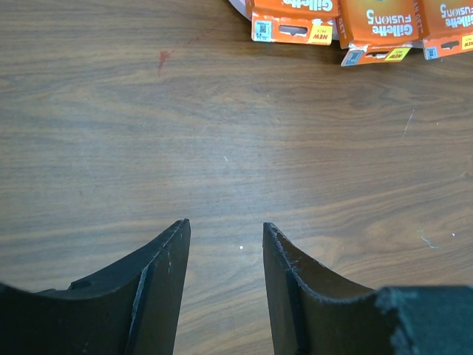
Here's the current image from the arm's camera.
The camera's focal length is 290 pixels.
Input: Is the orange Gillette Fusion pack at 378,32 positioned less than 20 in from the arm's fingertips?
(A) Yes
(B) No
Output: (A)
